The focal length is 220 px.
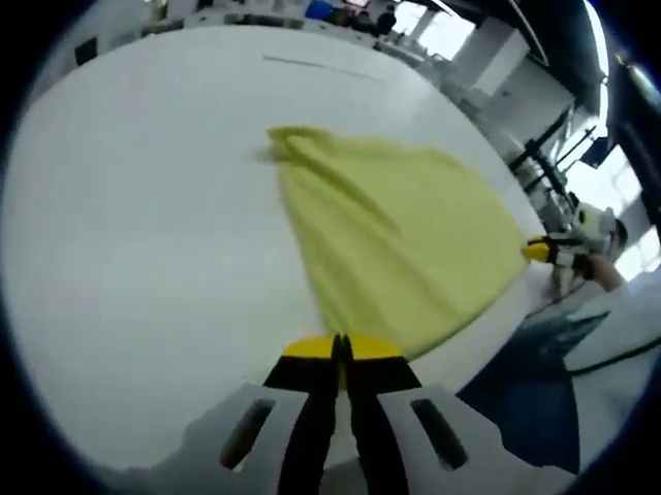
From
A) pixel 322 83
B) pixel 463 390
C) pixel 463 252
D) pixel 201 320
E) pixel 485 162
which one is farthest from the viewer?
pixel 485 162

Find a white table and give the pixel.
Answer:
(134, 237)

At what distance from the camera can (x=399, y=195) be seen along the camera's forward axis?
0.212 metres

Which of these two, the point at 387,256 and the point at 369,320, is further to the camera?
the point at 387,256

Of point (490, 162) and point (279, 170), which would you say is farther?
point (490, 162)

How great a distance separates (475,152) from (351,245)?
476 millimetres

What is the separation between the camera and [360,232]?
0.558ft

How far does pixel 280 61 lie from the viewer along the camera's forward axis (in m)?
0.318

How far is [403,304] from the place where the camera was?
0.503 feet

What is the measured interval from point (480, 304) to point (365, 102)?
1.120 feet

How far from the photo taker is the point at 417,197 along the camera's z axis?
0.736ft

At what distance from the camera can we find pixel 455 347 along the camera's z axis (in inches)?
6.01

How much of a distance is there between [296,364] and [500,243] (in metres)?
0.316

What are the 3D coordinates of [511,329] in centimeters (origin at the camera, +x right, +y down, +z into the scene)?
(21.0, 10.9, 19.1)

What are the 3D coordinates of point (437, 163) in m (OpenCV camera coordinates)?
(0.142, -0.113, 0.285)

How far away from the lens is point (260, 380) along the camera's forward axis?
0.099 m

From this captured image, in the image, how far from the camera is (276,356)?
0.110m

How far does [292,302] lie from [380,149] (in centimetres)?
20.0
